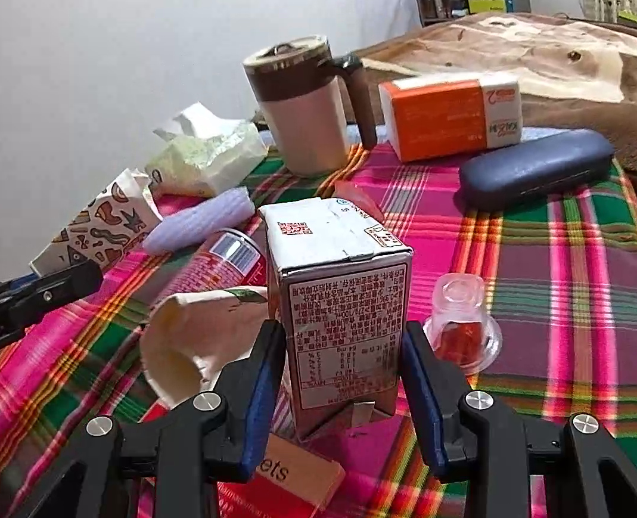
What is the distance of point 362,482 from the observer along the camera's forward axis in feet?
0.47

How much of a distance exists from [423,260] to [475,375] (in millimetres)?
92

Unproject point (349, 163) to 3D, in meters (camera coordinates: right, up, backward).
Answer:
(0.032, 0.101, -0.378)

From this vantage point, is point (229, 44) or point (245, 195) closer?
point (245, 195)

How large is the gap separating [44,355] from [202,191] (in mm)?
246

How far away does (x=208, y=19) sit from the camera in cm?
117.0

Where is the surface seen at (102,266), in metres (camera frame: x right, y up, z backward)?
(-0.122, -0.006, -0.183)

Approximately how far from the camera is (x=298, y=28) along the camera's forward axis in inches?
57.57

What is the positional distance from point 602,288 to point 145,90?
1.38m

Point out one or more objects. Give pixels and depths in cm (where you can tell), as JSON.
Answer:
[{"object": "crumpled white paper bag", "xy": [191, 341], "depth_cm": 15.5}, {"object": "red leaflet", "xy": [275, 508], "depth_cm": 12.9}, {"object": "orange box", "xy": [450, 115], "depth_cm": 29.5}, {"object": "small clear plastic cup", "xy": [462, 318]}, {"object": "grey drink carton", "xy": [340, 300], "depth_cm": 9.9}, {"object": "blue case", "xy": [537, 168], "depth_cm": 23.9}]

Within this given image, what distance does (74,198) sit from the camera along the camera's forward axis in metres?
1.07

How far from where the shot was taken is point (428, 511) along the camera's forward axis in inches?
4.90

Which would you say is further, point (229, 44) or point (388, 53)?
point (229, 44)

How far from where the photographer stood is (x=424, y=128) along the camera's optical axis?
11.96 inches

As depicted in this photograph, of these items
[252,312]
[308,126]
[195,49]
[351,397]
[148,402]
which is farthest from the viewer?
[195,49]

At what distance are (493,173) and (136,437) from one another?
27.3 cm

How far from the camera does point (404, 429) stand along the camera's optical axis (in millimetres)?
158

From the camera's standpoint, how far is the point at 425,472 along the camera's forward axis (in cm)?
13.8
